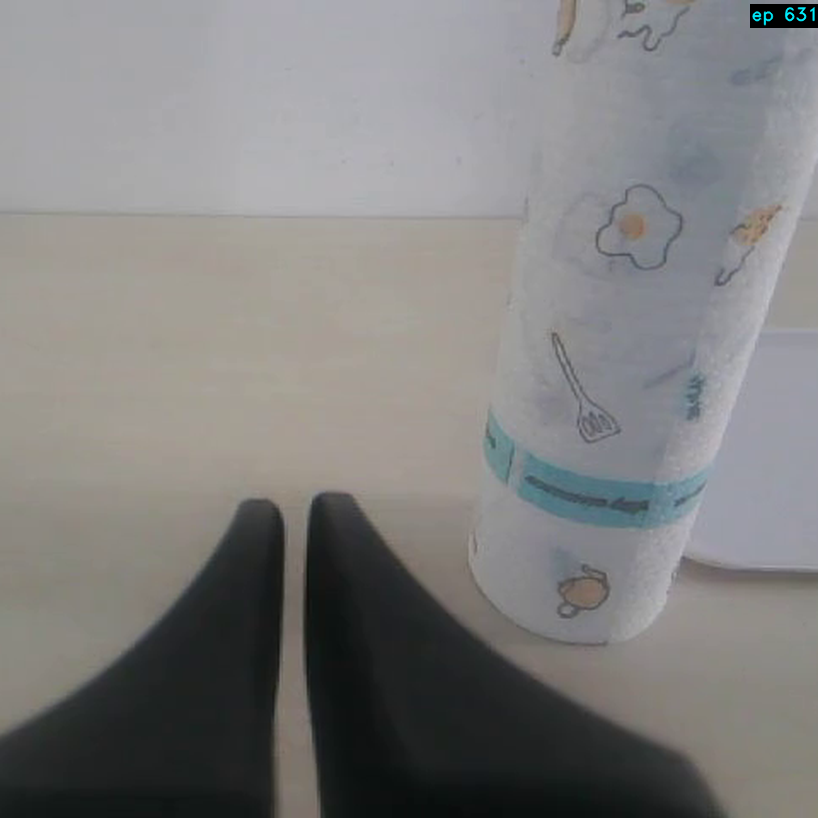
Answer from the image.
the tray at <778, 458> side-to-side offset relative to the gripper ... 0.237 meters to the right.
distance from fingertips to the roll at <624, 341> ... 0.178 meters.
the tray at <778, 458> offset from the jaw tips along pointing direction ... 0.277 meters.
